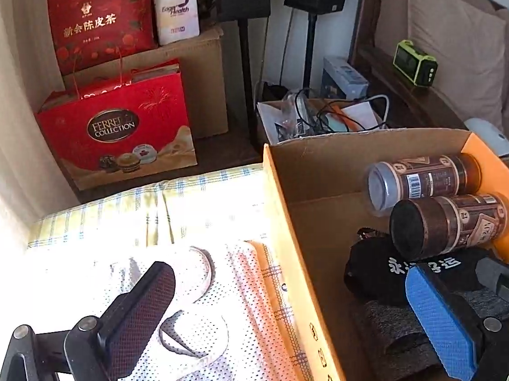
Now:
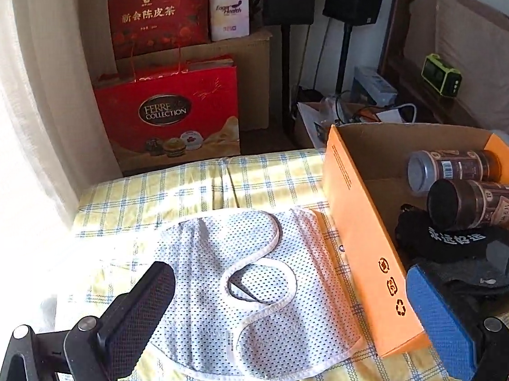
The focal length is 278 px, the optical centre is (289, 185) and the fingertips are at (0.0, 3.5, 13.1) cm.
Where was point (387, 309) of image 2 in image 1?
[322, 376]
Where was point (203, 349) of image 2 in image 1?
out of view
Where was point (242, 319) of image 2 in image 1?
[172, 373]
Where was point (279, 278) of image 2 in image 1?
[211, 327]
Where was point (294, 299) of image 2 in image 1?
[226, 352]
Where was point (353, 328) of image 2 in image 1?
out of view
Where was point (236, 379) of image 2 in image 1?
out of view
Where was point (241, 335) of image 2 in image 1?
out of view
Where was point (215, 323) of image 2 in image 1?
[148, 374]
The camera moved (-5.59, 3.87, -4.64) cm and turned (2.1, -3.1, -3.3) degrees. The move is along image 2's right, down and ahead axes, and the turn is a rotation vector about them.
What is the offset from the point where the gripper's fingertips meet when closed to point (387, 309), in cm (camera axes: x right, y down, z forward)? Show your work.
In image 1: (322, 376)
Lens distortion: too large to triangulate
Estimated depth ≈ 20.0 cm
Right of the camera ≈ 8.0 cm
Down from the camera ≈ 10.1 cm
From the fingertips = (right, down, depth) - fingertips = (8.0, 10.1, 20.0) - (0.0, 3.5, 13.1) = (8.0, 6.6, 6.9) cm
If I closed now, would that point be between the fingertips? no
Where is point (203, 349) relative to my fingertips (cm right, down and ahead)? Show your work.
In image 1: out of view, so can't triangulate
Estimated depth ≈ 20.3 cm
Right of the camera ≈ -7.5 cm
Down from the camera ≈ 14.3 cm
From the fingertips = (right, down, depth) - fingertips = (-7.5, 14.3, 20.3) - (0.0, 3.5, 13.1) = (-7.5, 10.8, 7.2) cm
If I closed now, would that point be between the fingertips? no
